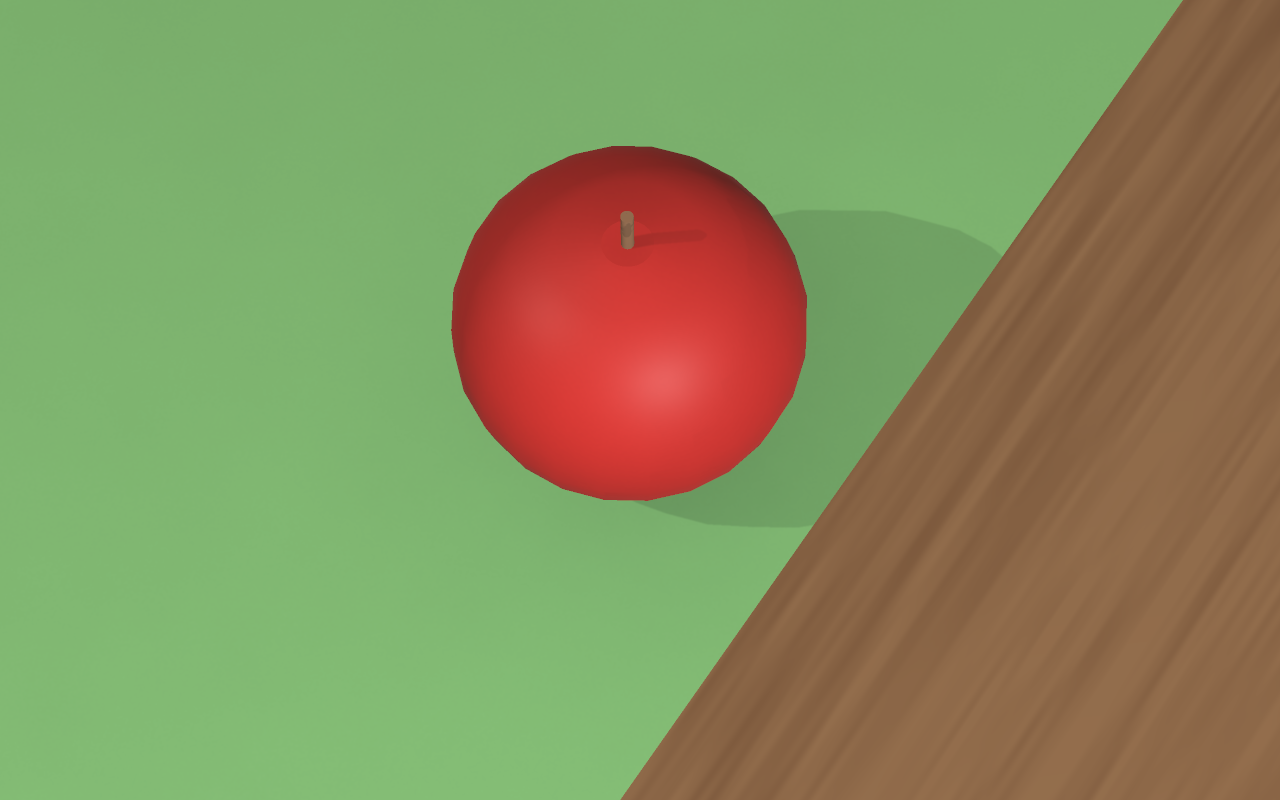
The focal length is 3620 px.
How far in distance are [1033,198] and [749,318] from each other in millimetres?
100

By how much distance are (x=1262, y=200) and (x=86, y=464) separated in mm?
365

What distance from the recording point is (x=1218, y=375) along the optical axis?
1.330 feet

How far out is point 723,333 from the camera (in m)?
0.678

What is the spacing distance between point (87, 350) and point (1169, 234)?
0.371 metres

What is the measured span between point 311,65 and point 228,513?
0.106 metres

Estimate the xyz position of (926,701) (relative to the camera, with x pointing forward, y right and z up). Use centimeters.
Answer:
(38.8, 3.1, -3.2)

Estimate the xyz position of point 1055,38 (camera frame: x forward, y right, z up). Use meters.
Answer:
(0.773, 0.089, 0.077)

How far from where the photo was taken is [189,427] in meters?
0.733

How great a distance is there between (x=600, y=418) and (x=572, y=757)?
0.070m

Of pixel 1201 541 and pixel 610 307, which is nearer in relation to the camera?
pixel 1201 541

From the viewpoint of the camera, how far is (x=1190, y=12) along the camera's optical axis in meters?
0.427

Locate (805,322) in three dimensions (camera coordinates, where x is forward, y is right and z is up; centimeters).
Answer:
(70.1, 3.2, 1.5)

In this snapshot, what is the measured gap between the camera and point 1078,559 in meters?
0.396

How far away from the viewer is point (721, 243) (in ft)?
2.238

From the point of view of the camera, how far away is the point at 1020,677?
389 mm

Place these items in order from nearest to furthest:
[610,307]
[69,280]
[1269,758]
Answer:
[1269,758], [610,307], [69,280]

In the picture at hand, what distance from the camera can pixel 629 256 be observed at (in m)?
0.677

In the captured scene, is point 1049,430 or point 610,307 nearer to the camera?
point 1049,430

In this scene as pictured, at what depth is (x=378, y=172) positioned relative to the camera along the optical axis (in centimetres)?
75.9

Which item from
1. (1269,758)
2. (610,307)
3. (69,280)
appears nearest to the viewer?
(1269,758)

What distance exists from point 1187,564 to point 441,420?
1.158ft

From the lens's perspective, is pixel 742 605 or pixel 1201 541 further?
pixel 742 605
